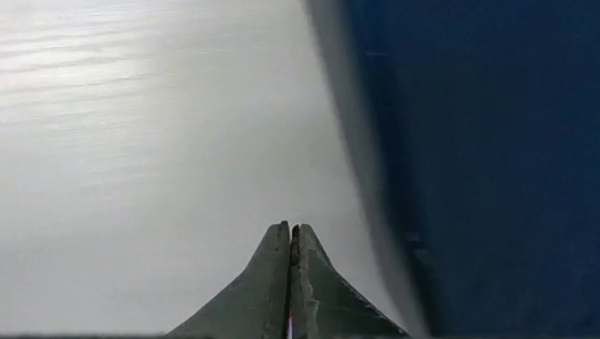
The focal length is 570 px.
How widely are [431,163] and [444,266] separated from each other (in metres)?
0.034

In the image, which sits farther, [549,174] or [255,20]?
[549,174]

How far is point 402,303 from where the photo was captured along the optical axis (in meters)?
0.187

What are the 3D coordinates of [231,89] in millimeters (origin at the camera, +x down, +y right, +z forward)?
(-23, -19, 159)

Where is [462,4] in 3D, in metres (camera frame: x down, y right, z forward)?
(-0.045, 0.045, 0.155)

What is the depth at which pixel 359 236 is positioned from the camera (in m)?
0.180

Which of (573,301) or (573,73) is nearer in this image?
(573,73)

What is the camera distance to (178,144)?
162 millimetres

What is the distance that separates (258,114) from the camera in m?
0.162

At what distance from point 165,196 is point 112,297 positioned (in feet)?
0.126

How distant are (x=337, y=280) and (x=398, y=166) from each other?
70mm

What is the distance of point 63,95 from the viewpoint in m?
0.154

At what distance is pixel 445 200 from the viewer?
171mm

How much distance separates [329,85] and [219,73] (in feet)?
0.102

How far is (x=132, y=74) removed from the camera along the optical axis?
0.506 feet

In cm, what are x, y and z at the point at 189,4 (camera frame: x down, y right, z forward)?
(-4.4, -2.9, 15.0)

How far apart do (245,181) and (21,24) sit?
7.4 centimetres

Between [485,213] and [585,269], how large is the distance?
4.2 cm

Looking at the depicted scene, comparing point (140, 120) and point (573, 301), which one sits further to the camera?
point (573, 301)

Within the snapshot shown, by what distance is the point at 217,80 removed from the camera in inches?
6.20

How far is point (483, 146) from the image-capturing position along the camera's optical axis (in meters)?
0.168
